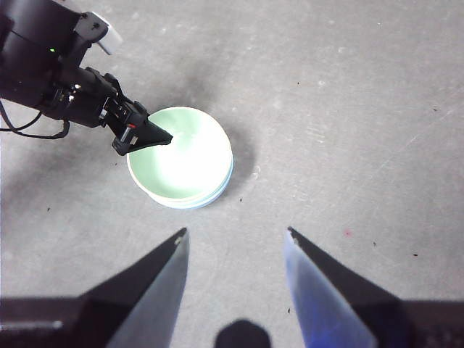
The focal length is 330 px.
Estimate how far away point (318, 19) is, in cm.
63.2
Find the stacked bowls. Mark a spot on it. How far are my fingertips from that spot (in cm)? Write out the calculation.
Where the fingertips would meet: at (237, 236), depth ≈ 13.4 cm
Stacked bowls: at (185, 152), depth ≈ 50.0 cm
Ahead = object depth - fingertip depth = 50.0 - 13.4 = 36.6 cm
Right of the fingertips ≈ -8.0 cm
Down from the fingertips ≈ -5.7 cm
Distance = sqrt(ahead^2 + right^2 + down^2) = sqrt(36.6^2 + (-8.0)^2 + (-5.7)^2) = 37.9 cm
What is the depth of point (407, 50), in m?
0.582
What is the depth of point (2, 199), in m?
0.520
